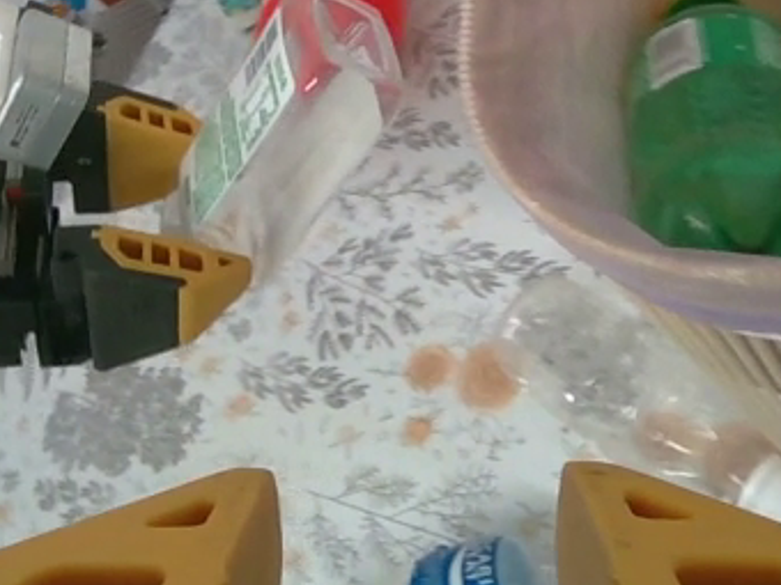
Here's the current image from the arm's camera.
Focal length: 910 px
Prompt: Which half of the photo could be discarded by mistake without losing the green bottle at <722, 127>, right or left?
Response: Left.

Prompt: If the green bottle at <722, 127> had to be moved to sit on the centre marker, should it go left or right?
Response: Left.

Prompt: If a marble started at the bin at <527, 92> and rolled straight toward the right edge of the photo, would it cross the photo's centre line?
Response: No.

